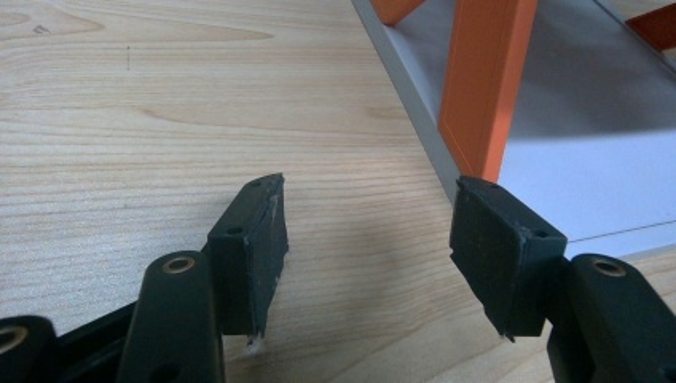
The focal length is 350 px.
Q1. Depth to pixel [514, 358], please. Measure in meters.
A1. Its depth is about 0.111 meters.

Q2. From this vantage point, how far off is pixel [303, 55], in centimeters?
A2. Depth: 16.8 centimeters.

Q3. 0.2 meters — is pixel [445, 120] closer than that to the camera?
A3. Yep.

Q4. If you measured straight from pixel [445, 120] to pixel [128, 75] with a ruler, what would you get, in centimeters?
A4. About 12.7 centimeters apart.

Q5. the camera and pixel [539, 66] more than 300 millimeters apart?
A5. Nope.

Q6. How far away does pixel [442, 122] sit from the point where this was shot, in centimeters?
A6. It's 14.2 centimeters away.

